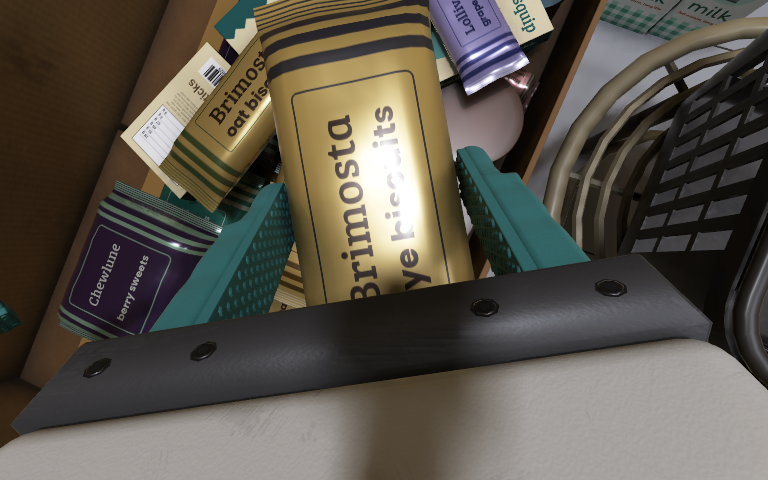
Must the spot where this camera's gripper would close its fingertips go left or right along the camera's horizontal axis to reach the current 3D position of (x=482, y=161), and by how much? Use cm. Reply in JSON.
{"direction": "right", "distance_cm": 4.2}

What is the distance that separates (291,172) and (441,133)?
63 mm

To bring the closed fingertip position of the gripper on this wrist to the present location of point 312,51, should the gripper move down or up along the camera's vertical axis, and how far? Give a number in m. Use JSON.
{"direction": "up", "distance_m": 0.052}

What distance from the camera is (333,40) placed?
0.528 feet

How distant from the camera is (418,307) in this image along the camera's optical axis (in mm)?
72

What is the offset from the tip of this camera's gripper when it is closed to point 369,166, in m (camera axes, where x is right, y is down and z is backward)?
(-0.001, -0.006, 0.025)

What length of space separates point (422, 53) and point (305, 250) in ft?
0.301

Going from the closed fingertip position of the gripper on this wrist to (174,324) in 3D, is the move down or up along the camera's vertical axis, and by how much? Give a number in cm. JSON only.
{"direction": "down", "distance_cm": 4.3}

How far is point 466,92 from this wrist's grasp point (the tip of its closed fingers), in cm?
17.9

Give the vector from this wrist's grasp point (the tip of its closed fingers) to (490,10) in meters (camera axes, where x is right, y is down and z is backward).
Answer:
(0.085, -0.151, -0.123)

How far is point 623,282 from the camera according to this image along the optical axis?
0.222 ft

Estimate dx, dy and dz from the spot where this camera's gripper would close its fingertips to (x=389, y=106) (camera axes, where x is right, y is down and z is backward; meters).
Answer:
(0.007, -0.030, 0.025)

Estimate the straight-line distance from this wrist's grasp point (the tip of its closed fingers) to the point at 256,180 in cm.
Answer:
26.6

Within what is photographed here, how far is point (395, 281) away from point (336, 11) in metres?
0.118

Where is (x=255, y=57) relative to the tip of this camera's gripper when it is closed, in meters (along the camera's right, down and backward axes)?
(-0.102, -0.128, -0.151)

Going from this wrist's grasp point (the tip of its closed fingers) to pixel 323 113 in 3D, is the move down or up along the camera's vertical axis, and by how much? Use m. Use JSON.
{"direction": "up", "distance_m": 0.028}

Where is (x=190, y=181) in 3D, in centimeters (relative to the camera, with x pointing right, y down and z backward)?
(-17.1, -5.2, -35.9)

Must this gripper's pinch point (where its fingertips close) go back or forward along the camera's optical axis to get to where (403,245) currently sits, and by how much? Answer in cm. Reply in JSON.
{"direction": "back", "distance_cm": 2.6}

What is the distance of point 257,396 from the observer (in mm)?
64

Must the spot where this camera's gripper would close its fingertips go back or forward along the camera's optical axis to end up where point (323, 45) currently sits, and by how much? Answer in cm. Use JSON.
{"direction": "back", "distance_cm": 2.3}
